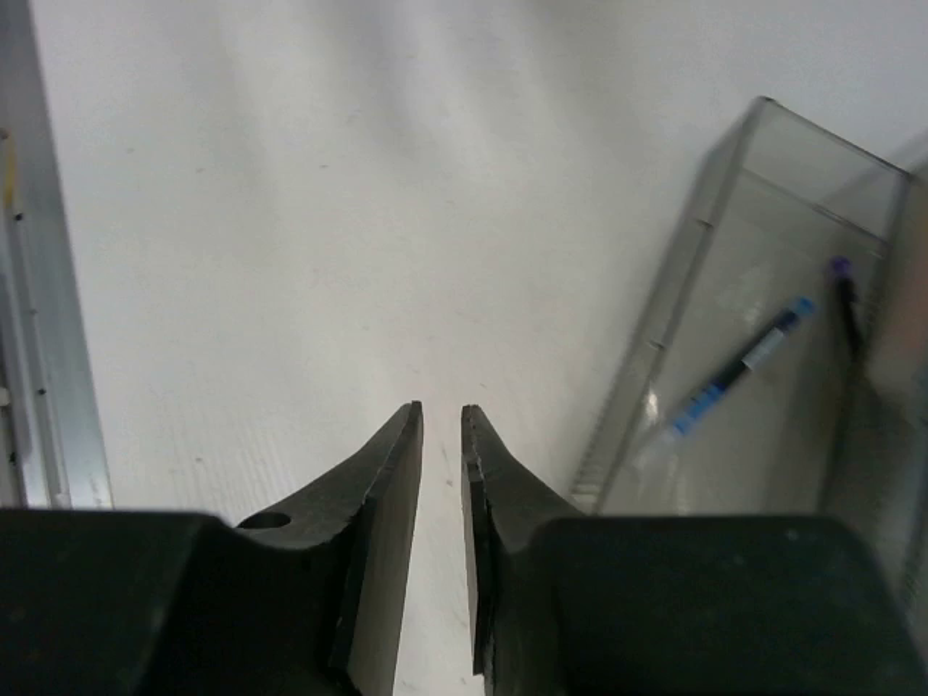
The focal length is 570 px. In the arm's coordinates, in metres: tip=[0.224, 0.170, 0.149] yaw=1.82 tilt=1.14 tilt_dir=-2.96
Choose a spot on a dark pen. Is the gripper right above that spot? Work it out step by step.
Dark pen: pixel (846, 297)
Spot straight below the gripper: (411, 456)
Error right in the image ≈ 0.248 m
Error up in the image ≈ 0.094 m
Image right, in the arm's axes = (cos(yaw), sin(yaw)) = (cos(1.82), sin(1.82)) = (-0.247, 0.969)
Image up, in the arm's axes = (-sin(yaw), cos(yaw)) = (-0.969, -0.247)
Move = error right * image right + error up * image up = 0.248 * (-0.247, 0.969) + 0.094 * (-0.969, -0.247) = (-0.152, 0.217) m
Goal = tip + move = (0.224, 0.170) + (-0.152, 0.217) = (0.072, 0.387) m
Distance to move = sqrt((-0.152)^2 + 0.217^2) = 0.265 m
Lined up (within 0.02 m)? 0.265 >= 0.02, so no
